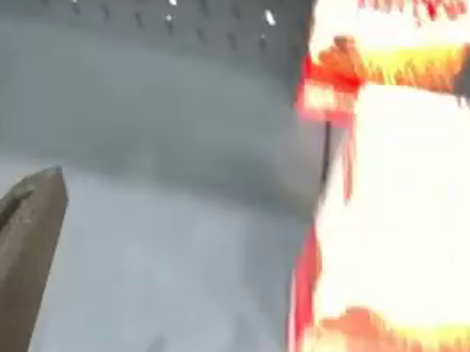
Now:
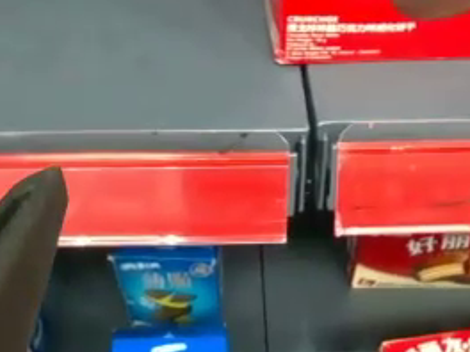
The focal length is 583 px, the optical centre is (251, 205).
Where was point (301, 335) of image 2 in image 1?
out of view
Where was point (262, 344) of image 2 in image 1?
out of view
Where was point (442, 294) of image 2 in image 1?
out of view
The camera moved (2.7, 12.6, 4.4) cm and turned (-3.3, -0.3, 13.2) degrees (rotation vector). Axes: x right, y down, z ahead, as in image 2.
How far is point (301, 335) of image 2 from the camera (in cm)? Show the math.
In image 1: out of view, so can't triangulate
Estimated depth ≈ 61.1 cm
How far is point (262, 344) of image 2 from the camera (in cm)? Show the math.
In image 1: out of view, so can't triangulate
Estimated depth ≈ 60.5 cm
